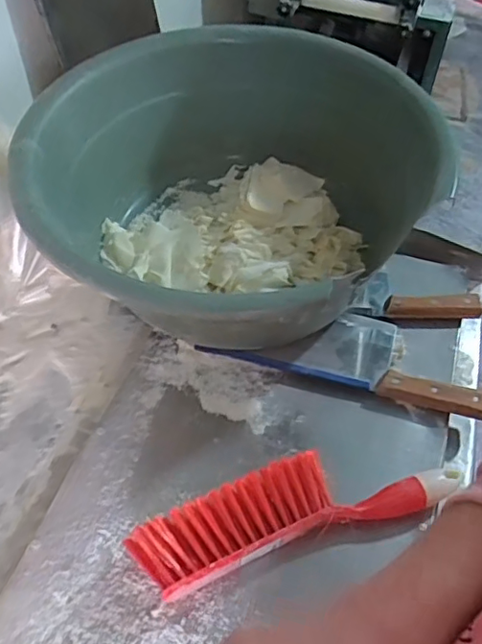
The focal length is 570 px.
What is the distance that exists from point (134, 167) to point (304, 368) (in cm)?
38.3

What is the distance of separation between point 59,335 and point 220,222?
244 mm

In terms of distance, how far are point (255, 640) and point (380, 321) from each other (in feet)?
1.499

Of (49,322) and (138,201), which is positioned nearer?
(49,322)

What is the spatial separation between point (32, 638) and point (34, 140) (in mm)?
472

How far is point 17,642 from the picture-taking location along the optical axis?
48.5 centimetres

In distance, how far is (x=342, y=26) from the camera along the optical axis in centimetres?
215.1

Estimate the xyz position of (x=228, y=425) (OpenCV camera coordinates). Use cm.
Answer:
(-1.2, 10.9, 60.9)

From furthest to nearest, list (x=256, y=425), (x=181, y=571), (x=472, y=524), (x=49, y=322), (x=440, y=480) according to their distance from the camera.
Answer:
1. (x=49, y=322)
2. (x=256, y=425)
3. (x=440, y=480)
4. (x=181, y=571)
5. (x=472, y=524)

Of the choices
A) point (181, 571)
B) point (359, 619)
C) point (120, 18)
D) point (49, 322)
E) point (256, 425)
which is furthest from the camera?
point (120, 18)

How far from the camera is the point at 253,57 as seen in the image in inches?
29.09

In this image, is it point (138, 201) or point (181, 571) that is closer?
point (181, 571)

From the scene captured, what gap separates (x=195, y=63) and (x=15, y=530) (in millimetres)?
589

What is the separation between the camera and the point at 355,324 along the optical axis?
683 millimetres

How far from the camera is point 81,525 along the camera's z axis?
545 millimetres

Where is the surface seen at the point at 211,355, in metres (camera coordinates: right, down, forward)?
(-0.033, 0.038, 0.661)

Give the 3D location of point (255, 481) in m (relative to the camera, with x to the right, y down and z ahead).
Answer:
(0.014, 0.146, 0.529)

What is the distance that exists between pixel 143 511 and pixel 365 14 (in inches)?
68.62

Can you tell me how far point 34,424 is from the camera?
25.16 inches

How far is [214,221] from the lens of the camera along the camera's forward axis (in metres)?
0.752

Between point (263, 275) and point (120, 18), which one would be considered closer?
point (263, 275)

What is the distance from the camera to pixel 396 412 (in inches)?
24.75

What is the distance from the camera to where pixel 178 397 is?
0.634 m
